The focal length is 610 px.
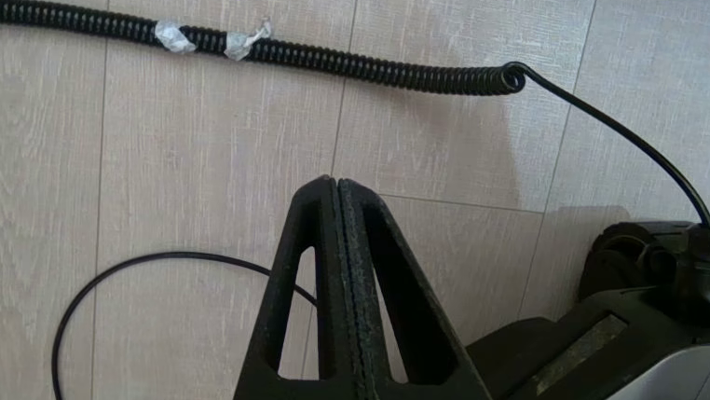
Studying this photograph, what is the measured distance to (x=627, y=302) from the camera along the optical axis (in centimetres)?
39.2

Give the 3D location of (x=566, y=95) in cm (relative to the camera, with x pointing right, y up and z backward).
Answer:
(18.4, 9.2, -56.8)

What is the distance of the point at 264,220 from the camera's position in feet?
1.82

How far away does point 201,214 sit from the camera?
1.793 feet

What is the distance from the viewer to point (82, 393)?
22.49 inches

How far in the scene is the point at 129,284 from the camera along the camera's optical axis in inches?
21.72

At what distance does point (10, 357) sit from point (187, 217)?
22.9 cm

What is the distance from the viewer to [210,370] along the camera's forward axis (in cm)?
58.4

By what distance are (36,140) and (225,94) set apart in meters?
0.17

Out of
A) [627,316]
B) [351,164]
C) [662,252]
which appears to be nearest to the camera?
[627,316]

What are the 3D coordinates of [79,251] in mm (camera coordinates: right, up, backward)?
(-256, -47, -537)

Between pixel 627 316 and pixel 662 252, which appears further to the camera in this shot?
pixel 662 252

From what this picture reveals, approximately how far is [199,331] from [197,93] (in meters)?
0.23

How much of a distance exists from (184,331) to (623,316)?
381mm

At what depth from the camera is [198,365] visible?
58.1cm

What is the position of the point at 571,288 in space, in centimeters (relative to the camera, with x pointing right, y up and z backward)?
(20.6, -8.6, -61.1)

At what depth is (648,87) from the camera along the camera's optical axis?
0.58 metres

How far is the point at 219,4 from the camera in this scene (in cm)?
50.7

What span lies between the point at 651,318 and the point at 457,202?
0.23 meters

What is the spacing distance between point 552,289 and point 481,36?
0.25m

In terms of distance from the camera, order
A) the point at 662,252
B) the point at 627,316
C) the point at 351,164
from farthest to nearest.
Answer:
the point at 351,164
the point at 662,252
the point at 627,316

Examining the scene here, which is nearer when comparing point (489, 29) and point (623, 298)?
point (623, 298)

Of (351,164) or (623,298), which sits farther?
(351,164)
